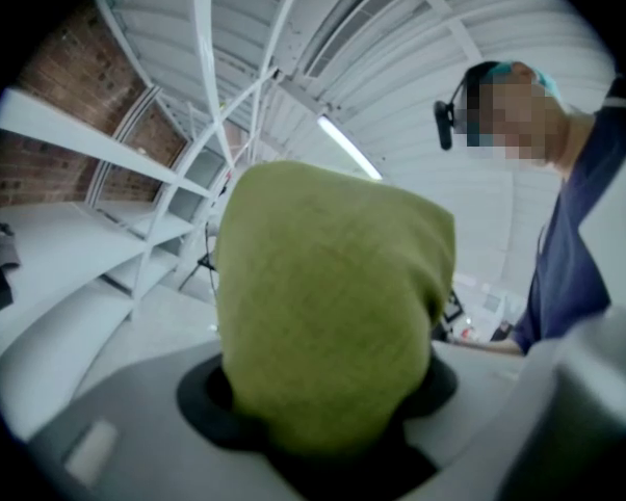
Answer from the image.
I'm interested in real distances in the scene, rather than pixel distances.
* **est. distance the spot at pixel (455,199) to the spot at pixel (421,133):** 4 ft
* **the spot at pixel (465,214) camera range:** 7 ft
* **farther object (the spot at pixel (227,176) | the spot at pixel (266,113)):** the spot at pixel (266,113)
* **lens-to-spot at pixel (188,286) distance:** 5 ft
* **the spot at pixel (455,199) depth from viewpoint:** 6 ft
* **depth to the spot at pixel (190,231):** 5 ft
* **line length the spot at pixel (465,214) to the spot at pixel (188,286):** 14 ft
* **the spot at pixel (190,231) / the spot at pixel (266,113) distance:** 9 ft
